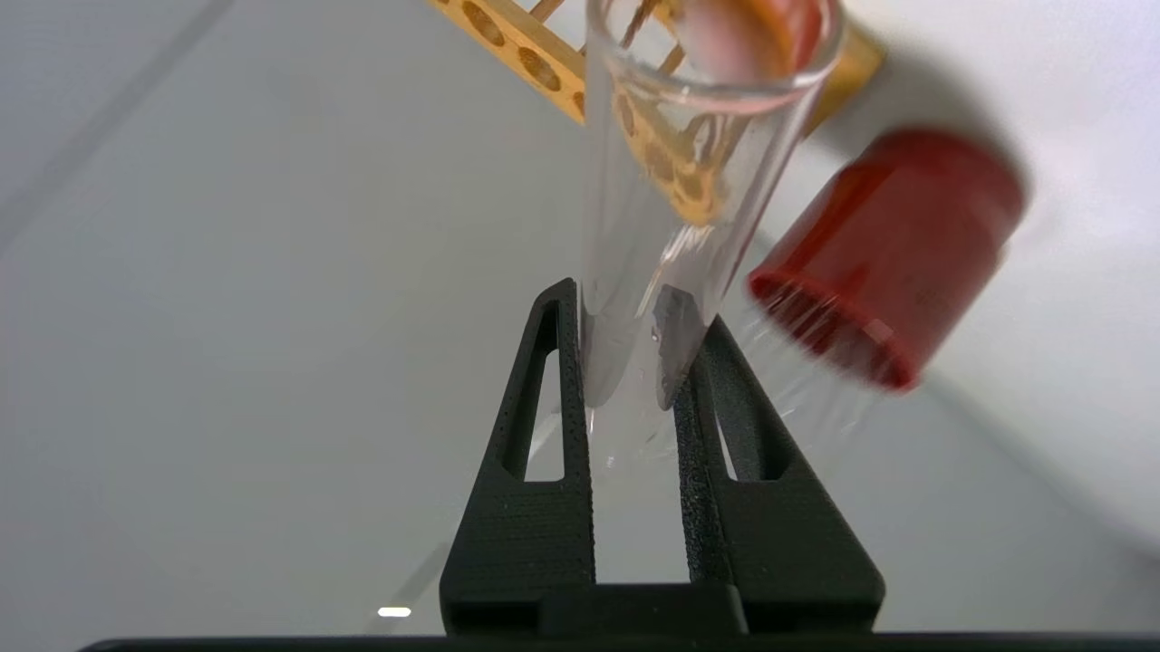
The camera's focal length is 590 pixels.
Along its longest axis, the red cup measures 110 millimeters.
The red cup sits 218 millimeters from the camera.
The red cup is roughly 73 millimeters across.
